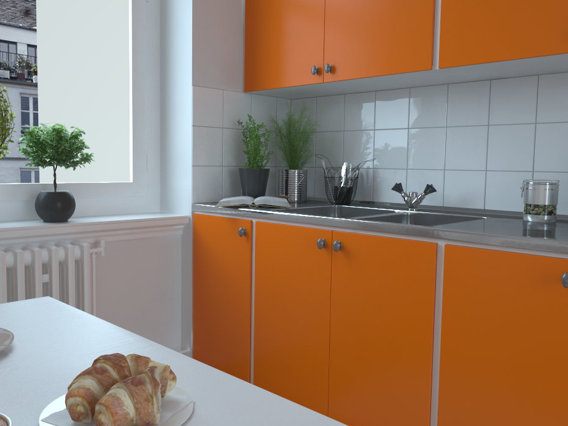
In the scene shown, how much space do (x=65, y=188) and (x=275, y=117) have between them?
1.14m

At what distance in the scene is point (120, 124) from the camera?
8.36ft

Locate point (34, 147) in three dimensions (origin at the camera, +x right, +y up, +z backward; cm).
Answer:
(-99, 26, -214)

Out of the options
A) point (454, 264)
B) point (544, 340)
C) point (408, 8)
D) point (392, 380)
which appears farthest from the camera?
point (408, 8)

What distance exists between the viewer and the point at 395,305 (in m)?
1.82

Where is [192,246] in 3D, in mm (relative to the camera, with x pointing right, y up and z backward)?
(-437, -160, -2594)

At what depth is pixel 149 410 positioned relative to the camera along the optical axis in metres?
0.56

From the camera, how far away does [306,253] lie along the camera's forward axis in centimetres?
208

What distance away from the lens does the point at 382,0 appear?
2.15 meters

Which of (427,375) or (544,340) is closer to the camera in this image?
(544,340)

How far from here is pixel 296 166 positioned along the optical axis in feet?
9.09

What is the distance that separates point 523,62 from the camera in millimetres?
1869

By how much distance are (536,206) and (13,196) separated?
2.02 m

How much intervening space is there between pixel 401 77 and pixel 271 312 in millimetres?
1096

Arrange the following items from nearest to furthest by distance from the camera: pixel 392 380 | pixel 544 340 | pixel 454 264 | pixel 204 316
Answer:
pixel 544 340 → pixel 454 264 → pixel 392 380 → pixel 204 316

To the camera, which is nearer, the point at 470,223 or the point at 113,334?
the point at 113,334

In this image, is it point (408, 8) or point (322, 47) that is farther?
point (322, 47)

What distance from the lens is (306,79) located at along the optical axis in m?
2.44

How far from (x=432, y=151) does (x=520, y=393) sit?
1.18 m

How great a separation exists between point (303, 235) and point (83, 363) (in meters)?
1.38

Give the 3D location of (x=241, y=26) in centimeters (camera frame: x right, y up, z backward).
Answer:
(-21, 93, -271)

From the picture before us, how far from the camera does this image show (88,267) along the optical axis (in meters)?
2.16

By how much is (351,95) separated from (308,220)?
93 centimetres
